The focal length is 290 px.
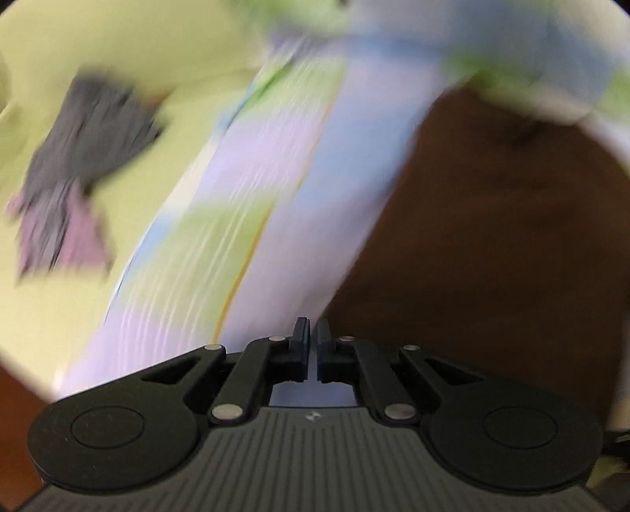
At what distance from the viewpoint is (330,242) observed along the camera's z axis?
18.3 centimetres

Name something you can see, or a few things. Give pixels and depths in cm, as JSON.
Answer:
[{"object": "brown garment", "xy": [492, 236], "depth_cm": 17.2}]

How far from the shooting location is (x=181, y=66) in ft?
1.200

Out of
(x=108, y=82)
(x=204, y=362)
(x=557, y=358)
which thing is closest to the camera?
(x=204, y=362)

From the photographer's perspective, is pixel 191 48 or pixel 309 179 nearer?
pixel 309 179

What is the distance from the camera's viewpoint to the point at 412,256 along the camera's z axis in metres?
0.171

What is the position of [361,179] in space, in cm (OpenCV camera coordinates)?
(3.3, -5.7, 21.0)

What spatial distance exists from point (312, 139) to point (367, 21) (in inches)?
11.18

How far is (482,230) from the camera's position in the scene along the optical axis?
174 millimetres

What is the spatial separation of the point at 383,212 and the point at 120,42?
507 mm

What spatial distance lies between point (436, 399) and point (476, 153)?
8.66 inches

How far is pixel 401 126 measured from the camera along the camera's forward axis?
24.1 cm

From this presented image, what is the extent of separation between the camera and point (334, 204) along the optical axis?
19.9cm

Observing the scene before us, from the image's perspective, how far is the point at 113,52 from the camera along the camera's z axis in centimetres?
31.0

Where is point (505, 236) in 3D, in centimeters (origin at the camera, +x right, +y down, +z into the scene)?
(13.1, -1.3, 17.1)

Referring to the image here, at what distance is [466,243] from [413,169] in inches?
2.94

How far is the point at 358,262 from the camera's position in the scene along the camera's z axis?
0.176 m

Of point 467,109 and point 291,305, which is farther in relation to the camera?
point 467,109
